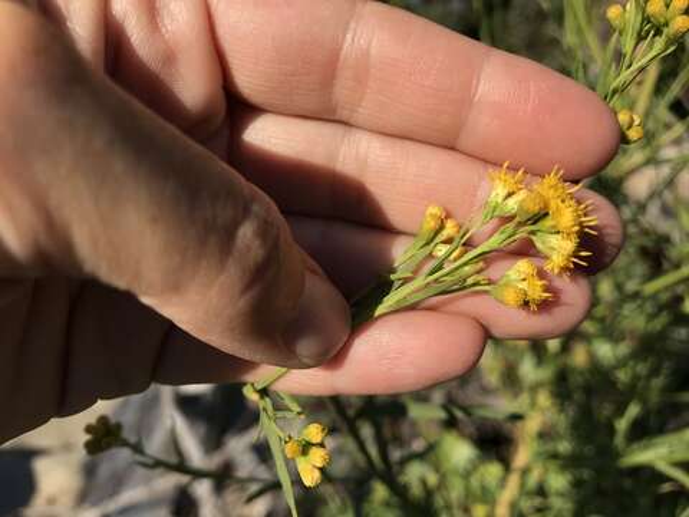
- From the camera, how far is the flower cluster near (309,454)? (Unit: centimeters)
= 20.2
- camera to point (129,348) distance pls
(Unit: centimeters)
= 23.0
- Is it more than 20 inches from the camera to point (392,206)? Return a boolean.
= false
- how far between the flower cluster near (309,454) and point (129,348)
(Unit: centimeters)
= 4.9
